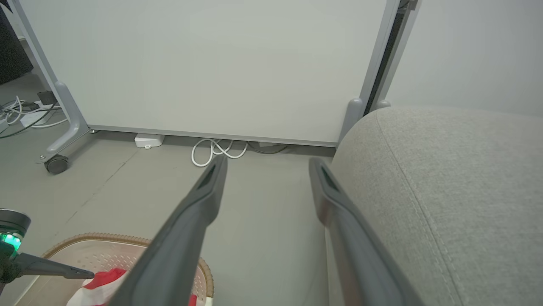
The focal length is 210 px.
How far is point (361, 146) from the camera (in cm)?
31.1
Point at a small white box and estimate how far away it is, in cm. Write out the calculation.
Position in the image: (149, 139)
Edges: (134, 140), (162, 142)
Apparent span = sqrt((162 - 134)**2 + (142 - 140)**2) = 28 px
True span ~ 9.9 cm
Distance from the camera = focal length * true span / apparent span = 210 * 9.9 / 28 = 74.2 cm
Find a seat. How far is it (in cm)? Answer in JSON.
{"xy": [458, 191], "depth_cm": 18.3}
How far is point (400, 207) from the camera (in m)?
0.201
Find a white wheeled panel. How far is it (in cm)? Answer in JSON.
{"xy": [212, 63], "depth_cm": 58.0}
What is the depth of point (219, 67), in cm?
58.6
